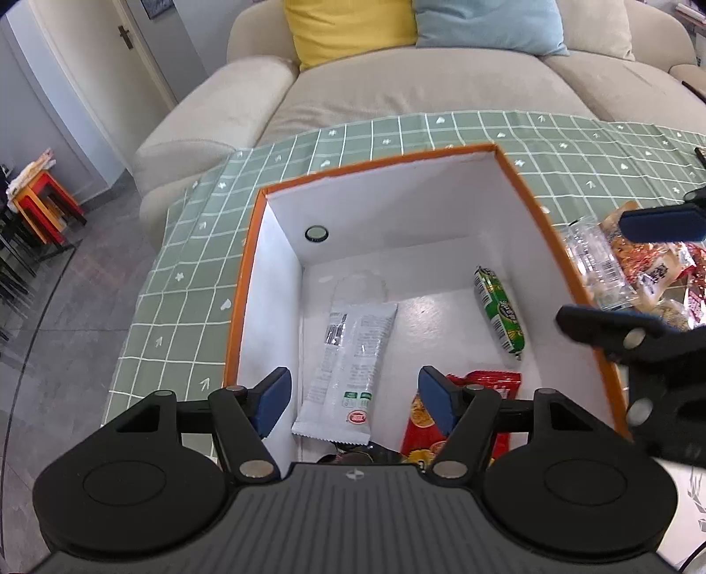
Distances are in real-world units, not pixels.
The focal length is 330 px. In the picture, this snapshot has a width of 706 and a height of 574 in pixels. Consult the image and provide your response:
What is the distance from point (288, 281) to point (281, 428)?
13.9 centimetres

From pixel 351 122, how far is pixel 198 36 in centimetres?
113.5

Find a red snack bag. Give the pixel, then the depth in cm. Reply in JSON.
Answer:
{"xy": [423, 437], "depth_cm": 21.7}

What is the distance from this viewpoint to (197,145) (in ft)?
1.90

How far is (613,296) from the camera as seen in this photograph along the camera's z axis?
0.24 metres

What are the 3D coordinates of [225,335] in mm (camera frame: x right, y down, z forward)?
(-141, 44, 339)

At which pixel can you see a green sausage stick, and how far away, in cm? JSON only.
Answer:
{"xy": [499, 309], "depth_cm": 26.0}

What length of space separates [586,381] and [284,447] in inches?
8.58

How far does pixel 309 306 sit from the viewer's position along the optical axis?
1.100 ft

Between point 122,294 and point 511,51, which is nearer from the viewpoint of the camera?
point 511,51

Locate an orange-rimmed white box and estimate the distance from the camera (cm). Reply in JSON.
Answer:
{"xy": [247, 283], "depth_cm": 22.5}

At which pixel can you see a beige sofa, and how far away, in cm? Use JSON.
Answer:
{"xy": [441, 80], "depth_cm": 56.7}

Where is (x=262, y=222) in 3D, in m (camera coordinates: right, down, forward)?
(-0.078, -0.061, 0.266)

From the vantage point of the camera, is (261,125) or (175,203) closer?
(175,203)

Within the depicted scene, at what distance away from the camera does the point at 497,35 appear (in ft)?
2.03

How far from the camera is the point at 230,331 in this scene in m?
0.19

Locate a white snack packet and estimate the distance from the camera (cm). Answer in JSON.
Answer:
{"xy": [353, 353], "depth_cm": 28.5}

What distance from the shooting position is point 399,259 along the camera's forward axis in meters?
0.34

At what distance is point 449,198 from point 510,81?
19.53 inches

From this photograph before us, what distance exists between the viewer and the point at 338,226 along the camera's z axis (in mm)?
319

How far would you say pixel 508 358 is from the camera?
0.848ft

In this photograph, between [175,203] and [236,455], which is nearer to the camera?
[236,455]
